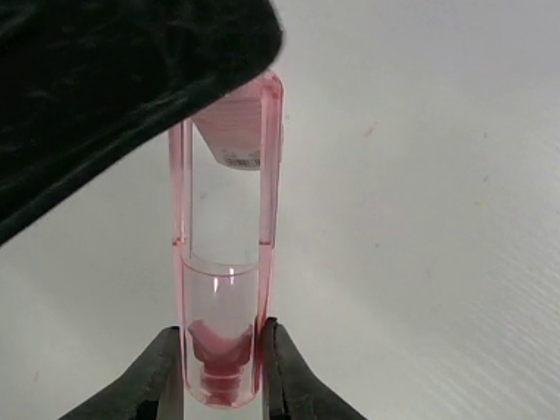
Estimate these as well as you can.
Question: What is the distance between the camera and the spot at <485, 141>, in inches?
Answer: around 9.1 inches

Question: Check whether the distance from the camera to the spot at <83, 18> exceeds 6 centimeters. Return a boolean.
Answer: true

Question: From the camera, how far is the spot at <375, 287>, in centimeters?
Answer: around 23.9 centimeters

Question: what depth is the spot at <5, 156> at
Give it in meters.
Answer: around 0.089 meters

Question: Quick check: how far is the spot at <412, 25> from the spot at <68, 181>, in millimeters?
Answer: around 190 millimeters

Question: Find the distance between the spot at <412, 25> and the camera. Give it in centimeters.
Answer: around 24.7 centimeters

